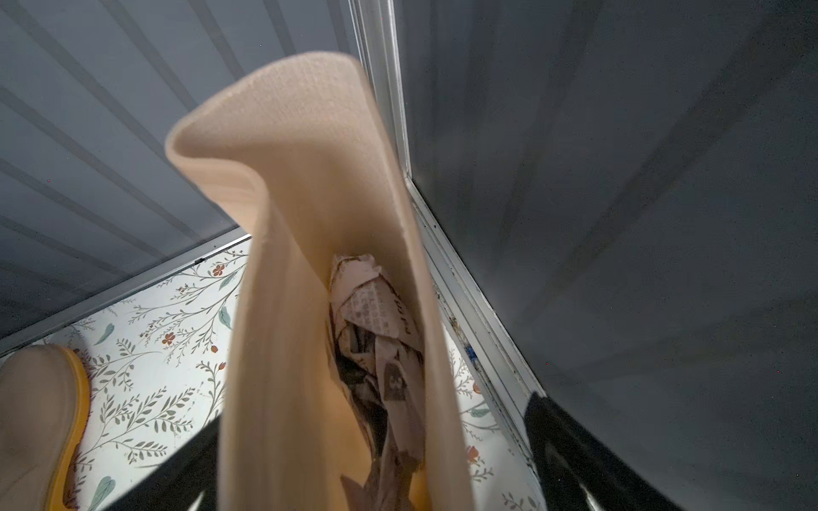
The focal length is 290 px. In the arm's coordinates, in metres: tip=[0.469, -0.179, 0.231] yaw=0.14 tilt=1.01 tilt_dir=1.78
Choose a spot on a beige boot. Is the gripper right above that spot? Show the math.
Beige boot: pixel (58, 416)
Spot straight below the gripper: (421, 429)
Offset right in the image ≈ -0.379 m
Offset up in the image ≈ 0.006 m
Image right, in the arm's axes = (cos(yaw), sin(yaw)) = (cos(0.14), sin(0.14)) = (0.990, 0.140)
Image up, in the arm's axes = (-sin(yaw), cos(yaw)) = (-0.140, 0.990)
Move = offset right × image right + offset up × image up = -0.379 × (0.990, 0.140) + 0.006 × (-0.140, 0.990) = (-0.376, -0.047) m
Goal = tip + move = (0.469, -0.179) + (-0.376, -0.047) = (0.093, -0.226) m
Distance to move = √((-0.376)² + (-0.047)²) = 0.379 m
Lined up (within 0.02 m)? 0.379 ≥ 0.02, so no
